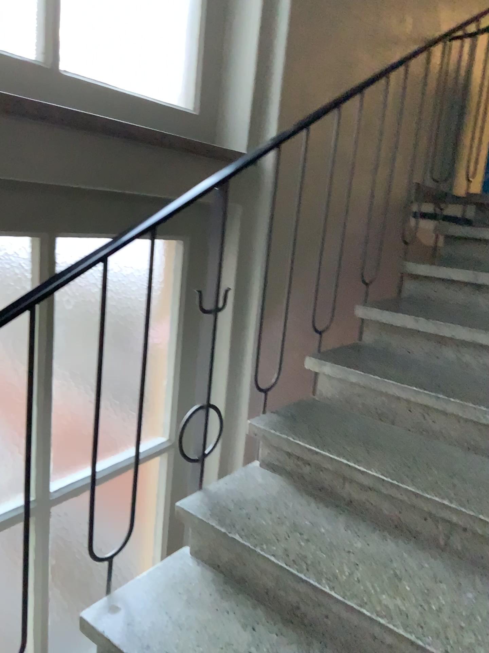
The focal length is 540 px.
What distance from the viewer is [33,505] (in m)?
1.59

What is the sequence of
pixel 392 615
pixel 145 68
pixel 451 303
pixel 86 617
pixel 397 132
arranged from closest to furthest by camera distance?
pixel 392 615
pixel 86 617
pixel 145 68
pixel 451 303
pixel 397 132

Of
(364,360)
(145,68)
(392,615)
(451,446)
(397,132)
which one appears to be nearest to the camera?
(392,615)

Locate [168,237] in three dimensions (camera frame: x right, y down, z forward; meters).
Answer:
(-0.28, -0.30, 2.01)

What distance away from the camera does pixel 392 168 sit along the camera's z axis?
2.63 meters

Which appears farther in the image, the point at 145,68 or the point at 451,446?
the point at 145,68

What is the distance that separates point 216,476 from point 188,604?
821 millimetres

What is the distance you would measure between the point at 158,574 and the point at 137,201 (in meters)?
1.13

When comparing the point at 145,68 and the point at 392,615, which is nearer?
the point at 392,615

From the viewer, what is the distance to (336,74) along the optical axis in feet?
7.48

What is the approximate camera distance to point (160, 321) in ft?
6.86

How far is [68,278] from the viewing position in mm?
1250

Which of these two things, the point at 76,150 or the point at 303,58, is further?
the point at 303,58

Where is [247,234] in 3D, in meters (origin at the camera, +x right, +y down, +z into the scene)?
(0.01, -0.33, 2.11)

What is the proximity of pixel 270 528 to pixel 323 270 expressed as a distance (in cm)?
131

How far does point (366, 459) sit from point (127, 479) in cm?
68

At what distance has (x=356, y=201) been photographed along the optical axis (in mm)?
2580

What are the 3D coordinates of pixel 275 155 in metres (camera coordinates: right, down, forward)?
(0.12, -0.63, 2.10)

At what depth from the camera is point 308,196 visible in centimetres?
225

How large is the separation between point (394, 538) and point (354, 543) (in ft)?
0.40

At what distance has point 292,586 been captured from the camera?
132 cm

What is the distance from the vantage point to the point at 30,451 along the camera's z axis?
1.59 meters

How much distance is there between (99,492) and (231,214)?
1.09 meters
